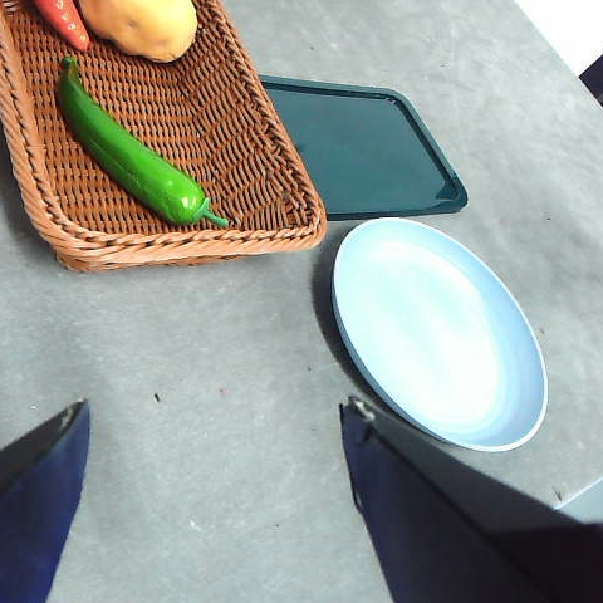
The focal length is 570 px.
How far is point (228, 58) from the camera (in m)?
0.443
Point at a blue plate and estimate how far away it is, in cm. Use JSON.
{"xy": [441, 329], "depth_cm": 47.3}
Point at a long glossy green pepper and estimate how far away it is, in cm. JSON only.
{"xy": [131, 158], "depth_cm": 36.8}
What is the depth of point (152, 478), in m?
0.309
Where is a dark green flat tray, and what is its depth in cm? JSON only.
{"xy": [359, 150], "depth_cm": 55.5}
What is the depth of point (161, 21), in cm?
42.8
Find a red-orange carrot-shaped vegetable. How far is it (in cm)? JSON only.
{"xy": [64, 19], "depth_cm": 41.9}
